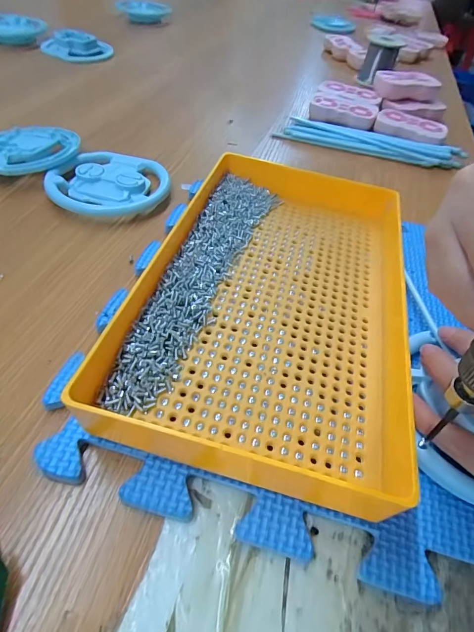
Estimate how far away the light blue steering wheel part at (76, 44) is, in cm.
55.8
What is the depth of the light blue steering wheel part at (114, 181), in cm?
32.7
